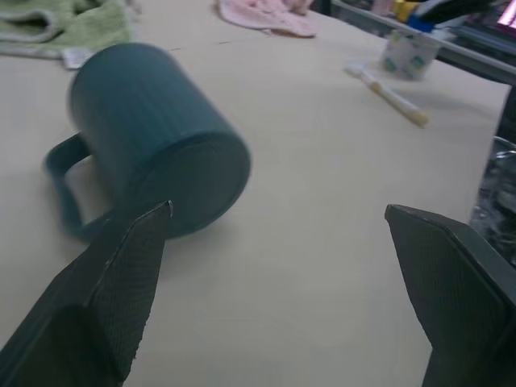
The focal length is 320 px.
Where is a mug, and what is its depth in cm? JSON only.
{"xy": [158, 141], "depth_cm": 13.2}
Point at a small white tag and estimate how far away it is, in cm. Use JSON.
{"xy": [76, 56], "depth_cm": 30.3}
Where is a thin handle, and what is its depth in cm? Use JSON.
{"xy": [72, 151], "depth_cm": 17.8}
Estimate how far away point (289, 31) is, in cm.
55.2
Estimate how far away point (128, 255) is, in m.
0.070
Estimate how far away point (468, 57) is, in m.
0.958
